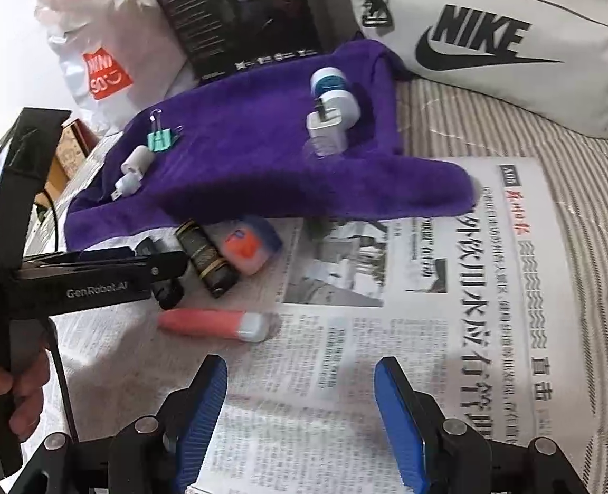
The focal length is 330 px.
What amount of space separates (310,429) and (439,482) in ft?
0.305

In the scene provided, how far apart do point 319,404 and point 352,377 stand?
2.2cm

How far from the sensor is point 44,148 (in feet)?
0.389

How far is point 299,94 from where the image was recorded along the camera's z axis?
34.2 centimetres

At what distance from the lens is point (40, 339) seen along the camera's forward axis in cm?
12.0

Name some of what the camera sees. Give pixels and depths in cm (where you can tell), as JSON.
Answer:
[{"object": "newspaper", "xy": [400, 343], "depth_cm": 15.7}, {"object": "Miniso bag", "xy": [105, 74], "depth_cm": 37.0}, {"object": "white Nike bag", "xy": [506, 27]}, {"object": "black box", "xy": [237, 0]}, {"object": "pink tube", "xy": [216, 325], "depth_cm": 18.5}]

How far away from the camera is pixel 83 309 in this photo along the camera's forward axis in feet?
0.428

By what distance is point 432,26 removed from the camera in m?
0.240

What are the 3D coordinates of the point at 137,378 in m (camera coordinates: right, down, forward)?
(-0.113, 0.086, 0.185)

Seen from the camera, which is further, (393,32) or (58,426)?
(393,32)

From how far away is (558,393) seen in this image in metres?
0.111

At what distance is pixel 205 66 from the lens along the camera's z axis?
444mm

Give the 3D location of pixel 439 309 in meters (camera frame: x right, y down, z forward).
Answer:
(0.073, 0.032, 0.162)

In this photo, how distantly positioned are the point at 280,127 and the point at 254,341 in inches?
8.48

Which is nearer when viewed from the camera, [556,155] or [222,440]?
[222,440]

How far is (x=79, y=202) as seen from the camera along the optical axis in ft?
0.994

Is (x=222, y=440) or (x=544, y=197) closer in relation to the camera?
(x=222, y=440)

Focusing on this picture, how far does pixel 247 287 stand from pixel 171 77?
0.423 meters
